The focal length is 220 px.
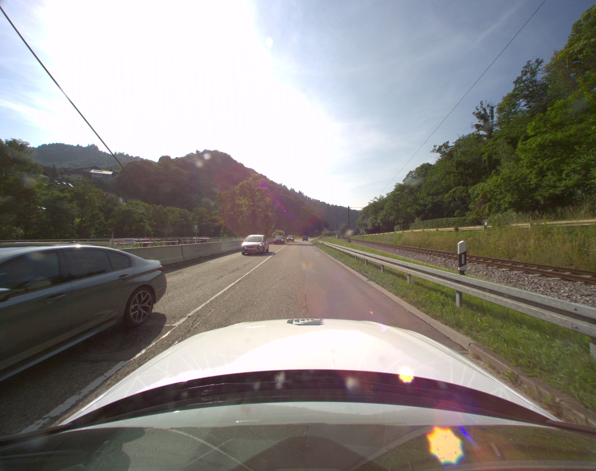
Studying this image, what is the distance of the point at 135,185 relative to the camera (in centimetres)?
1466

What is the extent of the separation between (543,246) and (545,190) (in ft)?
24.0

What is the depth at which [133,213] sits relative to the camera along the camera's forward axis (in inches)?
2890

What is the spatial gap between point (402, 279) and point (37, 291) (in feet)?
24.0

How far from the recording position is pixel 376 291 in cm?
597

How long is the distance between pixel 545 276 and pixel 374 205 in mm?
66624

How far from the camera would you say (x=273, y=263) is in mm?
12503

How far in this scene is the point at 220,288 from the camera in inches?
260

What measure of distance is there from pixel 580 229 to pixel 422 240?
15648mm

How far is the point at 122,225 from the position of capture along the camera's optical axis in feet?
220

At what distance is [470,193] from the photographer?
35917mm

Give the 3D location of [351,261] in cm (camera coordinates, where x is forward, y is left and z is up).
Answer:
(1153, -255, -138)

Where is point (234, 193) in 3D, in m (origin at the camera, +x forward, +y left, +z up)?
(54.24, 16.42, 9.69)

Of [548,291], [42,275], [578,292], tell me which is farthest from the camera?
[548,291]

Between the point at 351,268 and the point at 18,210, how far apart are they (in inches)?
2333

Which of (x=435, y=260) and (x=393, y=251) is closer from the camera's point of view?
(x=435, y=260)

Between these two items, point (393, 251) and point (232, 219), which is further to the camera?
point (232, 219)

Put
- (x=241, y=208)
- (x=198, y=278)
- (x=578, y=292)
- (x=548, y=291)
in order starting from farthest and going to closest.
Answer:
(x=241, y=208) > (x=198, y=278) > (x=548, y=291) > (x=578, y=292)

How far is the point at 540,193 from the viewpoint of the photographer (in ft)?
50.1

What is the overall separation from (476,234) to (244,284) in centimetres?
1780

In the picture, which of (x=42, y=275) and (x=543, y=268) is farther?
(x=543, y=268)

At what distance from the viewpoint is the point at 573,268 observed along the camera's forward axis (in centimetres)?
812

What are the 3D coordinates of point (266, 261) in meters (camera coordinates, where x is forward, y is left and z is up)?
(13.56, 2.15, -1.65)
